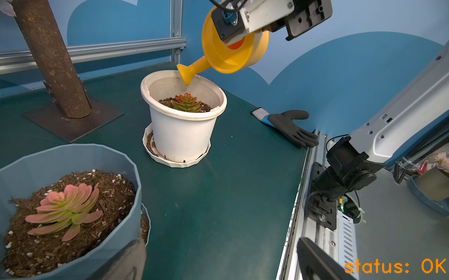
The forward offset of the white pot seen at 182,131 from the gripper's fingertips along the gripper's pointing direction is 8 inches.
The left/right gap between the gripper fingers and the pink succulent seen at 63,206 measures 7 inches to the left.
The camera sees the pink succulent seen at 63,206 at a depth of 7 inches.
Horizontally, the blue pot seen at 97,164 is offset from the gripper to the left.
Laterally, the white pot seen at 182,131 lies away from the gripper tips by 3 inches to the left.
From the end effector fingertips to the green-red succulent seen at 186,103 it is 11 inches.
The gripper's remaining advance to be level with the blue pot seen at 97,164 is 5 inches.
